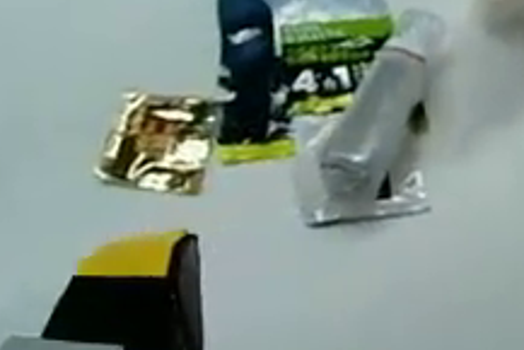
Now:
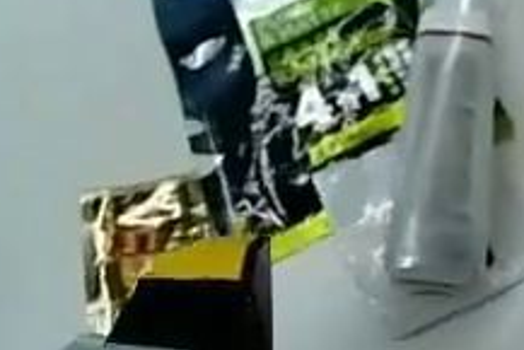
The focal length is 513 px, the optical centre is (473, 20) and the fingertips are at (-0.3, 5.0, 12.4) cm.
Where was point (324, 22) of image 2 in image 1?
[328, 39]
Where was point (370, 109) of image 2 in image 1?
[342, 92]
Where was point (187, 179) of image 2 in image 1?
[206, 100]
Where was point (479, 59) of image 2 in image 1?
[415, 68]
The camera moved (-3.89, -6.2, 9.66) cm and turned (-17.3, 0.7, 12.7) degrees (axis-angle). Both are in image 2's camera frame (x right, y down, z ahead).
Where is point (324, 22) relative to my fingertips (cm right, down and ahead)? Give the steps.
Same point in image 1: (328, 39)
Lens distortion: small
Corrected for the turn = (328, 39) rotated by (17.3, -0.7, -12.7) degrees = (308, -84)
Parallax in y = -84 − 22 = -106 px
Pixels from centre = -84 − 20 = -104 px
Depth = (focal length × move down − pixels from centre × move ahead) ÷ parallax = (513 × (-6.2) − (-104) × 9.66) ÷ (-106) = (-3180.6 − (-1004.64)) ÷ (-106) = -2175.96 ÷ (-106) = 20.5 cm
Right of the camera ≈ -6.2 cm
Down from the camera ≈ 0.1 cm
Offset = (right, down, depth) − fingertips = (-6.2, 0.1, 20.5) − (-0.3, 5.0, 12.4) = (-5.9, -4.9, 8.1) cm
Would closing now pinch that exact spot? no
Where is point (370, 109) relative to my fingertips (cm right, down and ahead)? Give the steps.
Same point in image 1: (342, 92)
Lens distortion: small
Corrected for the turn = (342, 92) rotated by (17.3, -0.7, -12.7) degrees = (338, -35)
Parallax in y = -35 − 109 = -144 px
Pixels from centre = -35 − 20 = -55 px
Depth = (focal length × move down − pixels from centre × move ahead) ÷ parallax = (513 × (-6.2) − (-55) × 9.66) ÷ (-144) = (-3180.6 − (-531.3)) ÷ (-144) = -2649.3 ÷ (-144) = 18.4 cm
Right of the camera ≈ -3.8 cm
Down from the camera ≈ 3.3 cm
Offset = (right, down, depth) − fingertips = (-3.8, 3.3, 18.4) − (-0.3, 5.0, 12.4) = (-3.5, -1.7, 6.0) cm
Would closing now pinch that exact spot? no
